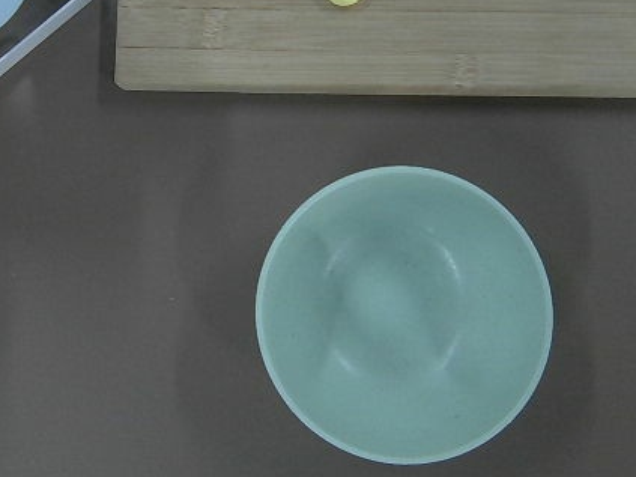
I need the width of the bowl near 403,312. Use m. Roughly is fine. 0.14 metres
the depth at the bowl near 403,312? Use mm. 377 millimetres
